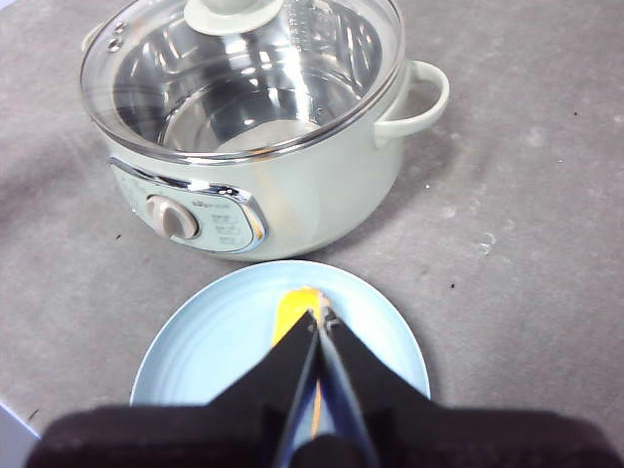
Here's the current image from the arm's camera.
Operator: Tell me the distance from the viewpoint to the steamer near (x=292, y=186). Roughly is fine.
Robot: 29 centimetres
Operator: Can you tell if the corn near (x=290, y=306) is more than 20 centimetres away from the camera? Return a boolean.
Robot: true
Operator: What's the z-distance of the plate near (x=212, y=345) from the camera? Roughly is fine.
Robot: 34 centimetres
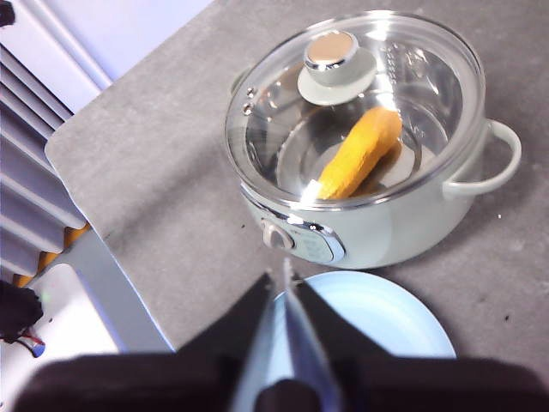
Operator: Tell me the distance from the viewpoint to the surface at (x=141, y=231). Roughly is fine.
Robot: 54 centimetres
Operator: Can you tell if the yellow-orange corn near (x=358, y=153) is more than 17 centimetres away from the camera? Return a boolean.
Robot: true
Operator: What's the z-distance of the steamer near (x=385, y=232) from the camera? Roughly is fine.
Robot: 33 centimetres
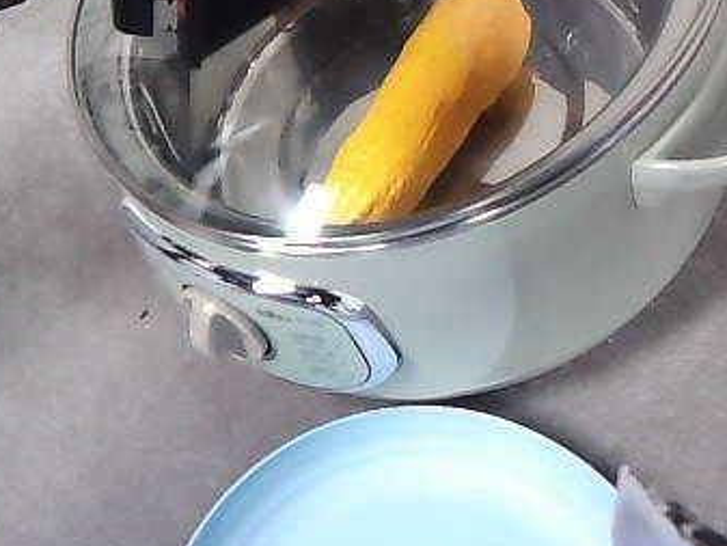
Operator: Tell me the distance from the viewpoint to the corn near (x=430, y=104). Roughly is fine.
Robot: 39 centimetres
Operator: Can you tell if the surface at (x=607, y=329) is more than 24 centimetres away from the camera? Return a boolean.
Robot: true
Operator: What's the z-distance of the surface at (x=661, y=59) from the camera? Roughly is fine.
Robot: 31 centimetres
